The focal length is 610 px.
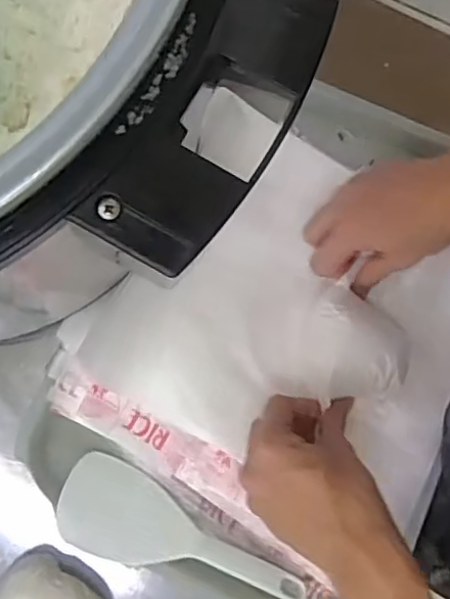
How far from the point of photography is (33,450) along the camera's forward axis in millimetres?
478

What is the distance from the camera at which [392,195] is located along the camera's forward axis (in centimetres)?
44.6

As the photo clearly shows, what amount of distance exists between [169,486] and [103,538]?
0.063m

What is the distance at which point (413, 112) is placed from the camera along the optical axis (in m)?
0.576

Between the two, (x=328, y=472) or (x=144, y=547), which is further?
(x=144, y=547)

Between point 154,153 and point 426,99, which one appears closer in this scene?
point 154,153

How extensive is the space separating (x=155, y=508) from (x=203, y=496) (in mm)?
39

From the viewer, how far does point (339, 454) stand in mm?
439

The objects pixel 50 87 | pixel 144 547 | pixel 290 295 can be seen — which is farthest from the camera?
pixel 290 295

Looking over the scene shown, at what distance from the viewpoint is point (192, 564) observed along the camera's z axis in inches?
18.61

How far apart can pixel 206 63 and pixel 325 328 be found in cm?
30.3

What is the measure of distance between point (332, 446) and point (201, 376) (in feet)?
0.379

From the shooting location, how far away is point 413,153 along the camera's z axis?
1.750 ft

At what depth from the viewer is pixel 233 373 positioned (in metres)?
0.511

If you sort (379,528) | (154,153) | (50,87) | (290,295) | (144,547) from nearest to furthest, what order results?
(154,153) → (50,87) → (379,528) → (144,547) → (290,295)

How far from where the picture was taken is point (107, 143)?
0.204 meters

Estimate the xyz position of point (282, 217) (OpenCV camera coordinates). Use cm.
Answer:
(4.9, -7.2, 52.7)

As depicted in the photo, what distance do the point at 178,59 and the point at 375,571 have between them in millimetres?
322

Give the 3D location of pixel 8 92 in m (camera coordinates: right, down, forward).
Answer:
(-0.140, -0.134, 0.367)

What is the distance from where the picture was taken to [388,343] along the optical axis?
489 mm

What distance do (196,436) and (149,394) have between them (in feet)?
0.162

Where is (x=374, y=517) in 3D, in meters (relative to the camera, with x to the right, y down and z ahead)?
(0.089, 0.130, 0.405)

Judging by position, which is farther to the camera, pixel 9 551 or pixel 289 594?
pixel 9 551
